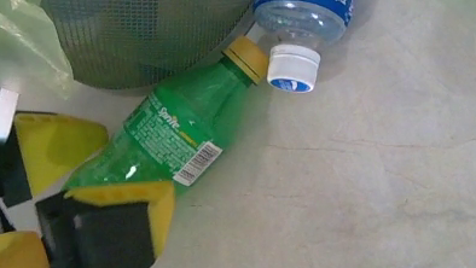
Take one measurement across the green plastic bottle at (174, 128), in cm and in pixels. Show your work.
Actual size: about 5.7 cm
Edge pixels: (145, 100), (210, 163)
Apparent size = sqrt((210 - 145)^2 + (163 - 100)^2) = 91 px
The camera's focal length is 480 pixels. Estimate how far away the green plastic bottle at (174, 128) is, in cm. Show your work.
Distance from the camera = focal length * actual size / apparent size = 480 * 5.7 / 91 = 30.1 cm
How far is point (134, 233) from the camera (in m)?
0.230
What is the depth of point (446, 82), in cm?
29.4
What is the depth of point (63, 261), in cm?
21.2
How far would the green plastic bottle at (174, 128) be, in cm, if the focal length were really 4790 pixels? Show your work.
Distance from the camera = focal length * actual size / apparent size = 4790 * 5.7 / 91 = 300.0 cm
